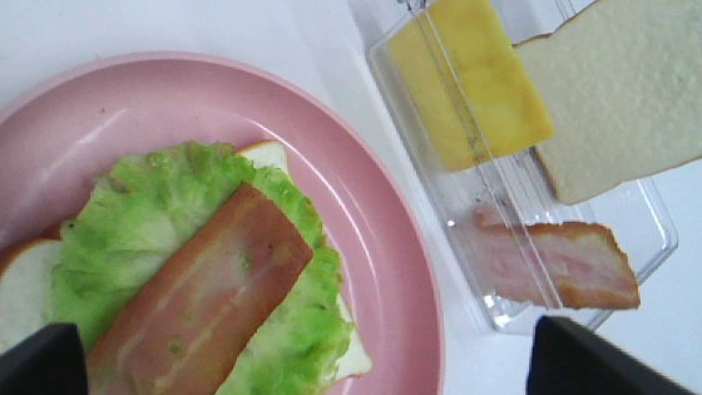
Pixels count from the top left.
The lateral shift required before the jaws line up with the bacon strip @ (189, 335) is 4 centimetres left.
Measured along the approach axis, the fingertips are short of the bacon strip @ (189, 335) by 8 centimetres.
